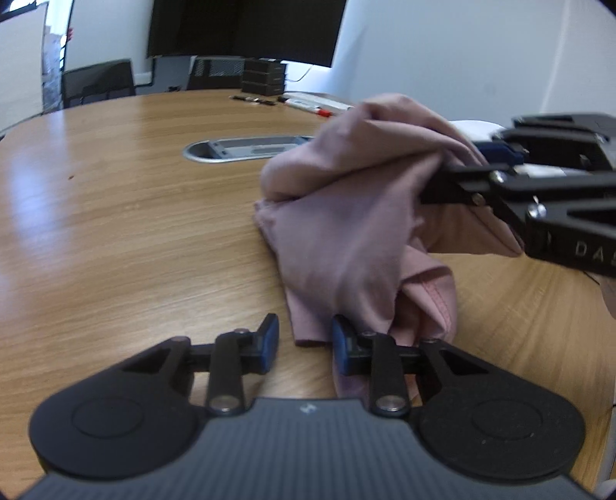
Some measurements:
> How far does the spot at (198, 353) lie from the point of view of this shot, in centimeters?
8.6 centimeters.
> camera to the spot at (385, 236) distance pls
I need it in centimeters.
11.7 centimeters.
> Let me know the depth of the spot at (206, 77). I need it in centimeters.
123.1 centimeters.
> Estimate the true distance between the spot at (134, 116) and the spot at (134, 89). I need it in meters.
0.954 meters.
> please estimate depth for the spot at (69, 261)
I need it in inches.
5.6 inches.
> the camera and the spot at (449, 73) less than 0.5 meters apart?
No.
